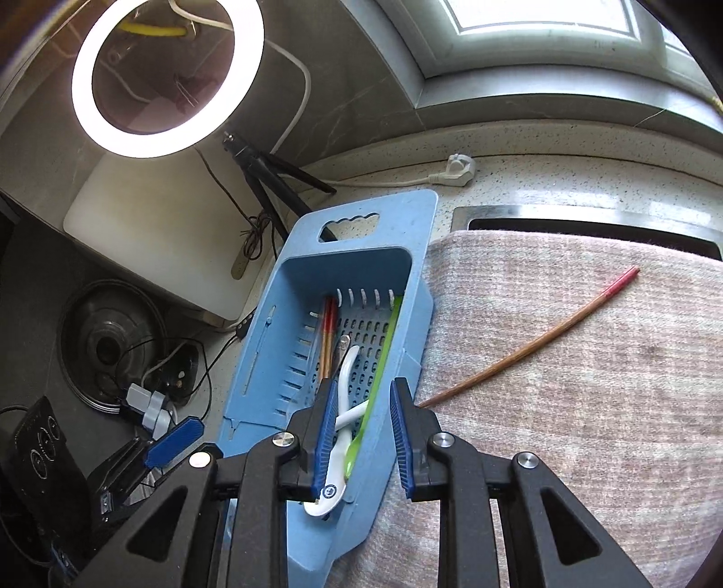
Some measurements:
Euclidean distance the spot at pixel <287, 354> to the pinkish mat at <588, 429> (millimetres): 298
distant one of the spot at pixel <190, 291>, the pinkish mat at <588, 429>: spot at pixel <190, 291>
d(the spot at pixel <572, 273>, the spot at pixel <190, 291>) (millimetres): 476
